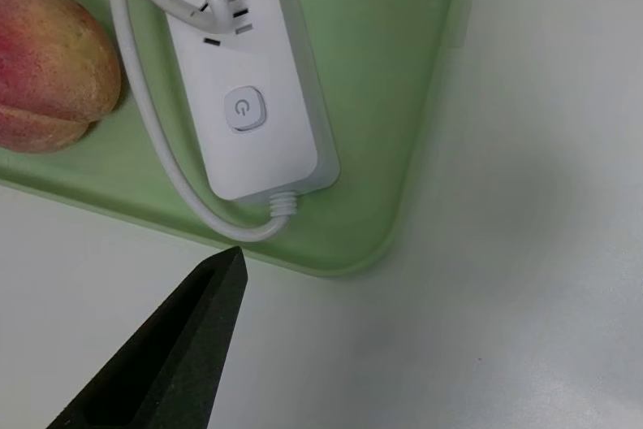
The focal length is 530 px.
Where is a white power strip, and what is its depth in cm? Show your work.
Location: (248, 66)
Edges: (191, 112), (318, 80)
Size in pixels = √((318 - 191)² + (112 - 80)²) = 131 px
True size ≈ 5.4 cm
Distance from the camera = focal length × true size / size in pixels = 530 × 5.4 / 131 = 21.8 cm
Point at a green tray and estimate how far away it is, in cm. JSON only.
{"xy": [374, 32], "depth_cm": 22.8}
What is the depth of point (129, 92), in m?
0.252
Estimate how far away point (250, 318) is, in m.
0.255
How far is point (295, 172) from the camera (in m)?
0.210
